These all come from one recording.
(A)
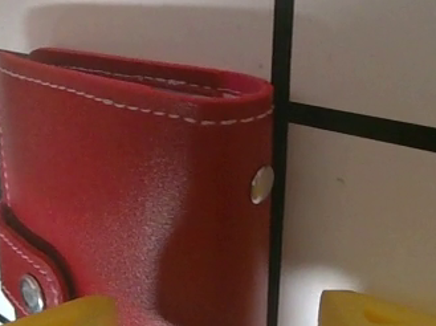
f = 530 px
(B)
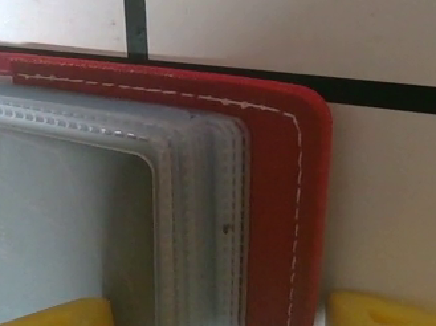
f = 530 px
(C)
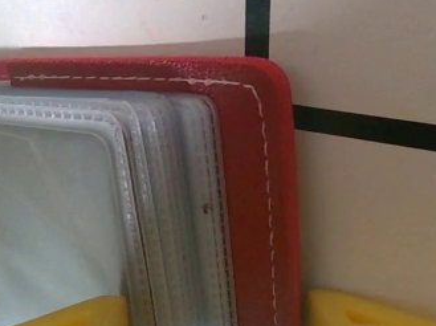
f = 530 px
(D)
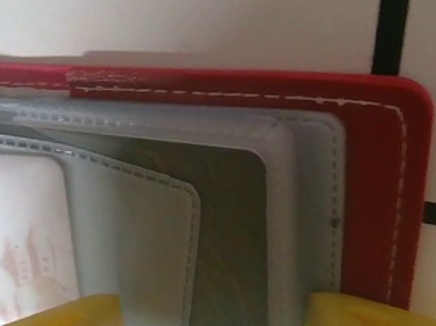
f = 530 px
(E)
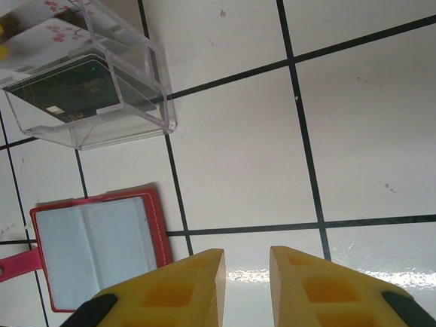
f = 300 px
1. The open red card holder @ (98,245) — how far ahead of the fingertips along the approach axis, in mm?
Approx. 118 millimeters.
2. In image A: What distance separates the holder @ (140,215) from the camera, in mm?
Approx. 95 millimeters.
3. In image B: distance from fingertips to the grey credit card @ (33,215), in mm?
Approx. 37 millimeters.
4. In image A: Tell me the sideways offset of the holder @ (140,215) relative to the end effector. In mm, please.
Left by 14 millimeters.
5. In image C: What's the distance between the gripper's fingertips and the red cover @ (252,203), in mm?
Approx. 26 millimeters.
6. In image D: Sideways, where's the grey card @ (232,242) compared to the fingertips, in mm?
Right by 2 millimeters.
